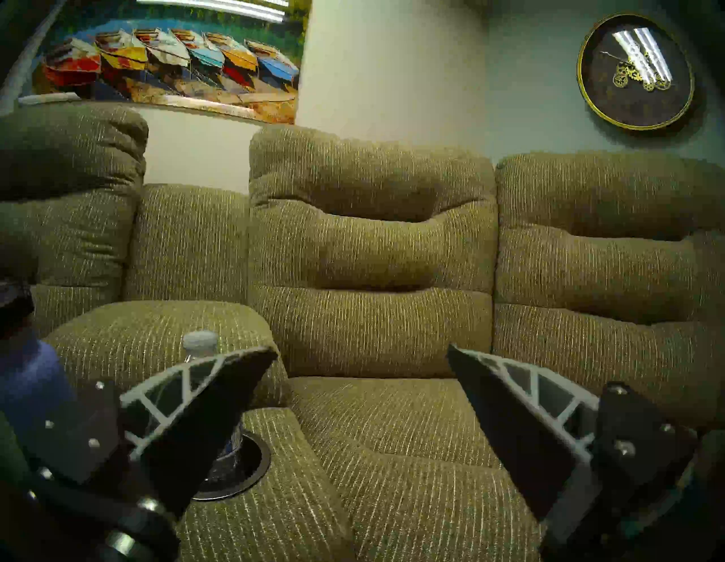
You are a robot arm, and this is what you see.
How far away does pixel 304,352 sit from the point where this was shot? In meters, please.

0.621 meters

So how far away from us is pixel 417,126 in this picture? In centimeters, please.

136.2 centimeters

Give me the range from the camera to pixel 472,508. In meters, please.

0.243 meters

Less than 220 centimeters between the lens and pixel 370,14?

yes

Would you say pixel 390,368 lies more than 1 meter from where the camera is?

no

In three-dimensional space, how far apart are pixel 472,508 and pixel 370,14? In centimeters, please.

178.8 centimeters

